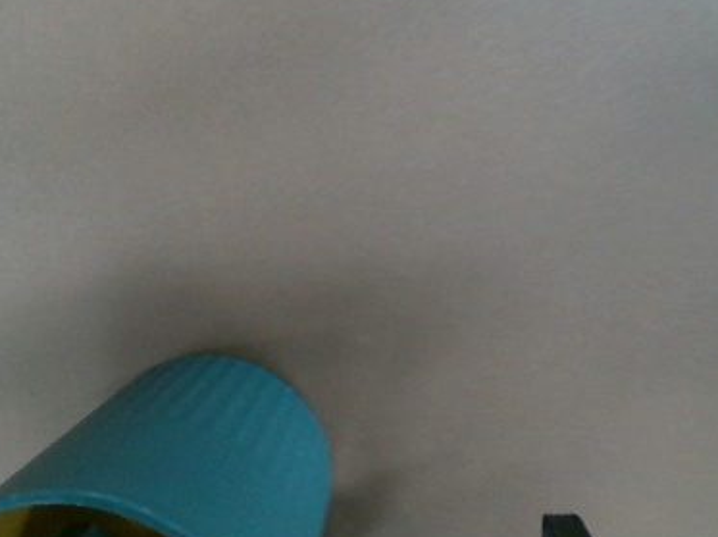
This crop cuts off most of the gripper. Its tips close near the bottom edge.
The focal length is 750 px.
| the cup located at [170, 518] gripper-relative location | left by 2.8 cm, up by 1.4 cm and back by 2.3 cm |
